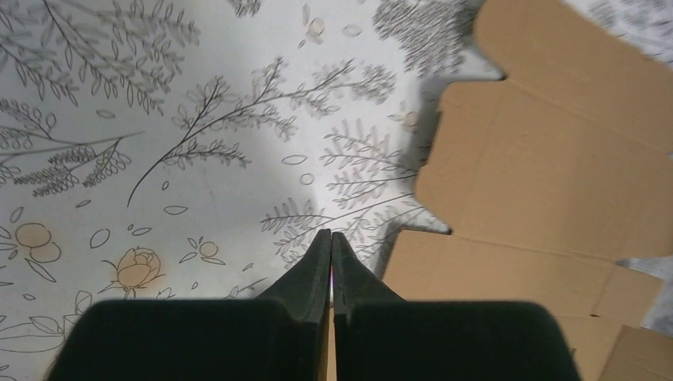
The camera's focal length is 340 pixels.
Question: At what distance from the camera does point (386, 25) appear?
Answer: Somewhere near 15.7cm.

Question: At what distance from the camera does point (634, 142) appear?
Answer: Somewhere near 24.6cm.

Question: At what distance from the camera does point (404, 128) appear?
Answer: Somewhere near 17.4cm.

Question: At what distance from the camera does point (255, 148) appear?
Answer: Somewhere near 15.0cm.

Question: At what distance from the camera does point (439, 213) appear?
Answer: Somewhere near 18.9cm.

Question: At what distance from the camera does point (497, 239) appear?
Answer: Somewhere near 21.9cm.

